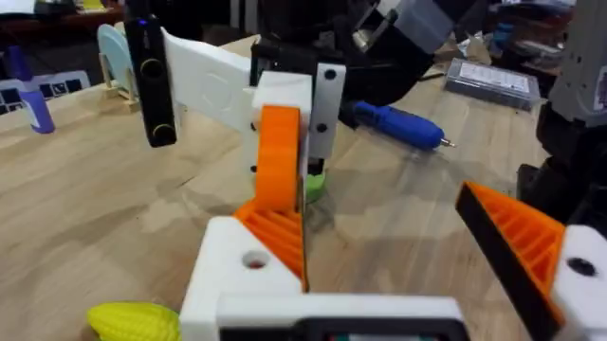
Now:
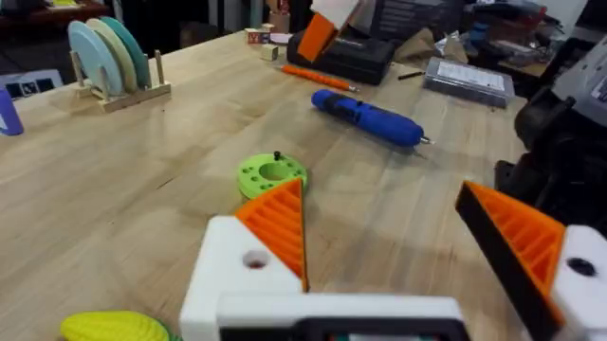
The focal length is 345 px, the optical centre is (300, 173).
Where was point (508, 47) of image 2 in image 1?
[535, 48]
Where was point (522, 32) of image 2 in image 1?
[549, 32]
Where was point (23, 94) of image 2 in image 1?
[53, 94]
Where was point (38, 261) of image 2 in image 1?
[67, 253]
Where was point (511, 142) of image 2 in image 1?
[535, 145]
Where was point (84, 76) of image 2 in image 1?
[112, 77]
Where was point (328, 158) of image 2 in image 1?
[346, 159]
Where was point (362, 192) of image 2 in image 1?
[380, 193]
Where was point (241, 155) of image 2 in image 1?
hidden
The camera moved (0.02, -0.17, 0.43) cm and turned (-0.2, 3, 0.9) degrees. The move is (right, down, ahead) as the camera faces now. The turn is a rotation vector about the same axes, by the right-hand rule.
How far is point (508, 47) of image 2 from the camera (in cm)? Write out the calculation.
Same point in image 1: (535, 48)
Lens distortion: small
Without the rotation = (535, 48) rotated by (0.2, -3, -0.9) degrees = (508, 47)
Disparity in x = 508 - 508 = 0 px, too small to triangulate
Depth ≈ 132.0 cm
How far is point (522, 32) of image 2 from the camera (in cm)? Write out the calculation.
Same point in image 1: (549, 32)
Lens distortion: small
Without the rotation = (549, 32) rotated by (0.2, -3, -0.9) degrees = (521, 32)
Disparity in x = 521 - 522 = -1 px, too small to triangulate
Depth ≈ 144.6 cm
